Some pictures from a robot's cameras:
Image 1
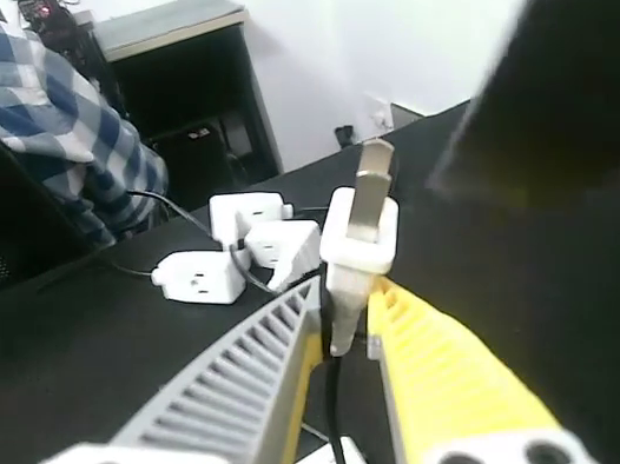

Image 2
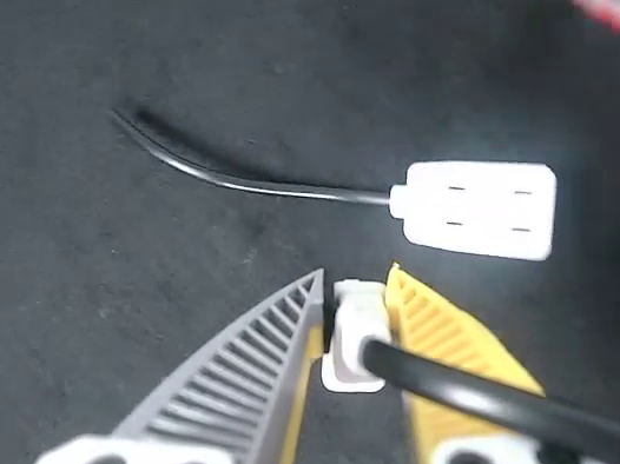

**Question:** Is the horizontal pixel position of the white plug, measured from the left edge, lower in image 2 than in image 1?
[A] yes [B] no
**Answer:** B

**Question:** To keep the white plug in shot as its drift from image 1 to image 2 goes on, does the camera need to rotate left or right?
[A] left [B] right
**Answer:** B

